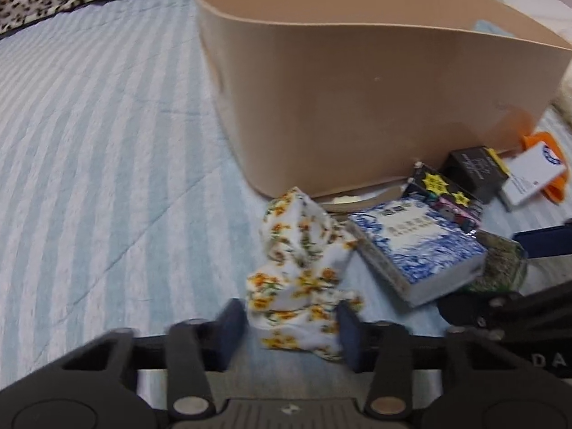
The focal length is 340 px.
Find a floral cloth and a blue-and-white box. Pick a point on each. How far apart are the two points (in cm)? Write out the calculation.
Floral cloth: at (293, 295), depth ≈ 13.8 cm
Blue-and-white box: at (423, 253), depth ≈ 14.5 cm
Difference in the image plane ≈ 6.2 cm
Depth difference = 14.5 − 13.8 = 0.7 cm
Straight-line distance = √(difference in the image plane² + depth difference²) = √(6.2² + 0.7²) = 6.2 cm
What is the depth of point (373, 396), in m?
0.06
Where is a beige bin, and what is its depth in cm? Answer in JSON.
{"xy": [346, 74], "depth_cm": 13.0}
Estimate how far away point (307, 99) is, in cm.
13.8
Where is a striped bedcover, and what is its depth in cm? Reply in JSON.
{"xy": [91, 200], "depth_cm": 19.0}
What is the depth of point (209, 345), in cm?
9.4
